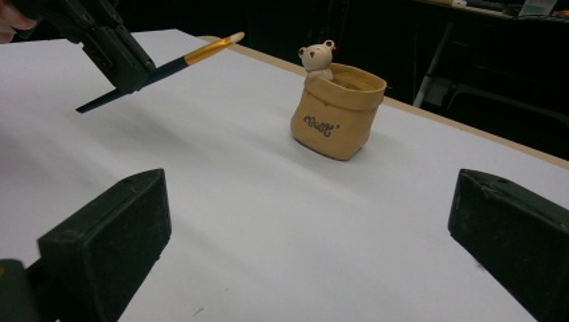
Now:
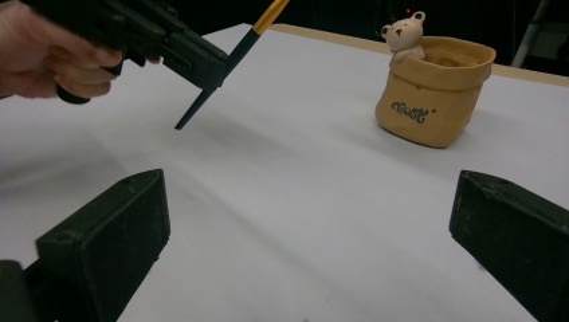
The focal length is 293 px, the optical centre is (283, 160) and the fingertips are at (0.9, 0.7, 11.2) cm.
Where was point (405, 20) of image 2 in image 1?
[318, 45]
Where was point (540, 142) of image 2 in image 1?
[417, 162]
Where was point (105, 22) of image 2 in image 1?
out of view
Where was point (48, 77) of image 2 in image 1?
out of view
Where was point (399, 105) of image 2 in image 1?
[310, 119]
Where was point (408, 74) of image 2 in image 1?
[318, 92]
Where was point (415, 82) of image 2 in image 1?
[323, 99]
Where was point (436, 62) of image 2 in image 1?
[342, 85]
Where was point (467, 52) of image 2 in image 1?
[367, 81]
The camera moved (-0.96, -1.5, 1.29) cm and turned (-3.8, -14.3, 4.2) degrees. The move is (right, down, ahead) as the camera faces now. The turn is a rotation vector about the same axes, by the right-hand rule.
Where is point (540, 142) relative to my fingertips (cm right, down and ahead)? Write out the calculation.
Match in image 1: (417, 162)
Lens distortion: small, but the point shifts too little to triangulate reliably
Depth ≈ 25.7 cm
Right of the camera ≈ 22.8 cm
Down from the camera ≈ -1.6 cm
Offset = (right, down, depth) - fingertips = (22.8, -1.6, 25.7) - (0.9, 0.7, 11.2) = (21.9, -2.3, 14.5) cm
Between the fingers? no
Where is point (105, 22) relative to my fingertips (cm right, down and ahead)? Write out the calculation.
Match in image 1: out of view, so can't triangulate
Depth ≈ 16.6 cm
Right of the camera = (x - centre x) × depth / focal length = (105 - 283) × 16.6 / 293 = -10.1 cm
Down from the camera = (y - centre y) × depth / focal length = (22 - 160) × 16.6 / 293 = -7.8 cm
Offset = (right, down, depth) - fingertips = (-10.1, -7.8, 16.6) - (0.9, 0.7, 11.2) = (-11.0, -8.5, 5.4) cm
Between the fingers? no
